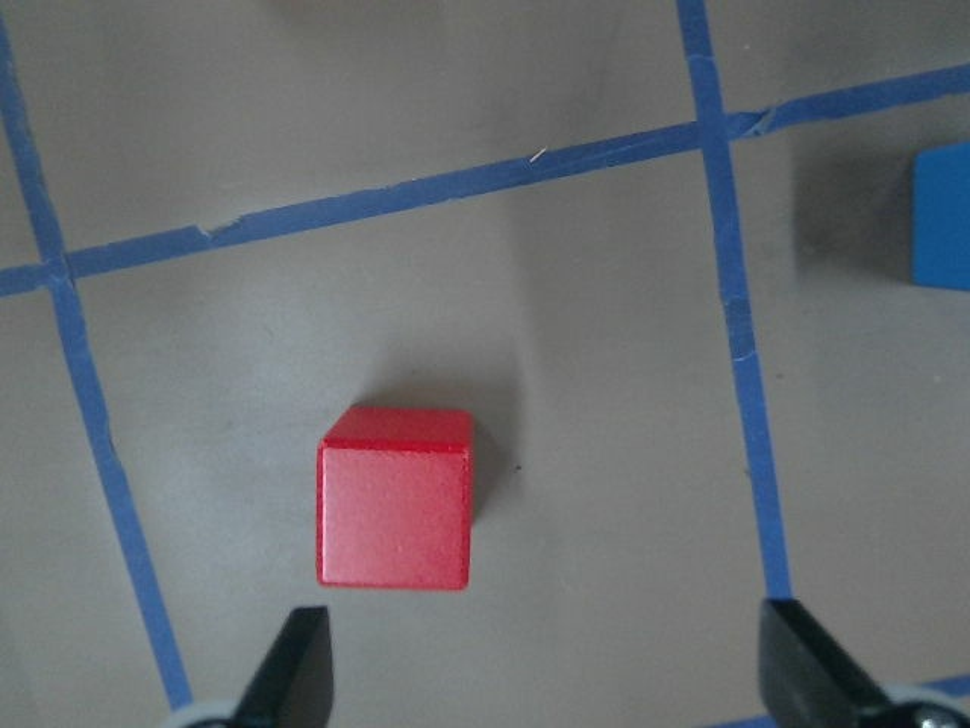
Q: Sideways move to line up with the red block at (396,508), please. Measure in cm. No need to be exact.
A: left: 4 centimeters
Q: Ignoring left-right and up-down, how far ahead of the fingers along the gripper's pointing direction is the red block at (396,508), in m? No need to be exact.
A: ~0.07 meters
